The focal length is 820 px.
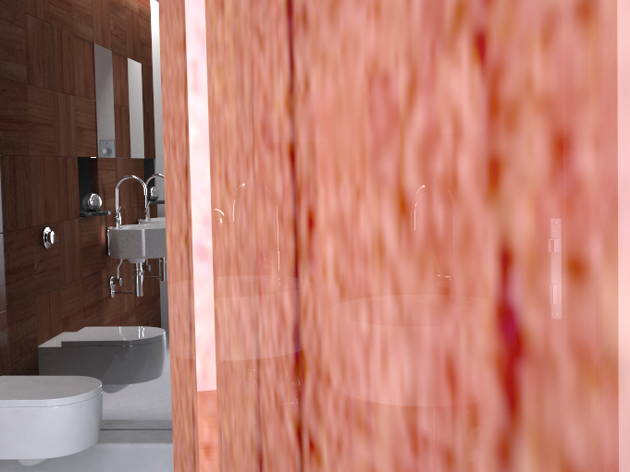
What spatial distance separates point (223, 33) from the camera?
437mm

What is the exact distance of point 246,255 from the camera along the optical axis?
0.42 meters

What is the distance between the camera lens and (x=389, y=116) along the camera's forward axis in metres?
0.26

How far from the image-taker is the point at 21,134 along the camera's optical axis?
332cm

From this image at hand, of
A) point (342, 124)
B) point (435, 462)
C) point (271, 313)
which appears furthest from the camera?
point (271, 313)

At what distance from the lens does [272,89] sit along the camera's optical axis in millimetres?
366

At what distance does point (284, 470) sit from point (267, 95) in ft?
0.56

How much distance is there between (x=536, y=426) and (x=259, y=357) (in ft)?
0.73

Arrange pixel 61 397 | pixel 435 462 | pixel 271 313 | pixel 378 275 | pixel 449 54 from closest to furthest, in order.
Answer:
pixel 449 54 < pixel 435 462 < pixel 378 275 < pixel 271 313 < pixel 61 397

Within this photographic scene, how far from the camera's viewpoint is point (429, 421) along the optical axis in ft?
0.81

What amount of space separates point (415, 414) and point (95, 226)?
3219mm

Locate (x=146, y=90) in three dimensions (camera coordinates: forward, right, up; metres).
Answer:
(3.27, -0.68, 0.59)

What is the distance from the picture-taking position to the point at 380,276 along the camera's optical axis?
0.27 metres

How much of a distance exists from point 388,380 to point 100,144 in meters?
3.19

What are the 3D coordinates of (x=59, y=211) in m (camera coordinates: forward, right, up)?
(3.34, -1.04, 0.10)

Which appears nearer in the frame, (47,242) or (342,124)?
(342,124)

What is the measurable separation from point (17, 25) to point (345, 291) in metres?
3.34

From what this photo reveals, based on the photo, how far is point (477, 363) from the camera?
22 centimetres

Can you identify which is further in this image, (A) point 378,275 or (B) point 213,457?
(B) point 213,457

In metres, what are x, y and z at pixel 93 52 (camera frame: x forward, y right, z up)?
(3.27, -0.89, 0.74)

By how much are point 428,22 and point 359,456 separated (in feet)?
0.51

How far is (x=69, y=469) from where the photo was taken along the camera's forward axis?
3264 mm

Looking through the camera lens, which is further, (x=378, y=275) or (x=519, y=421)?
(x=378, y=275)
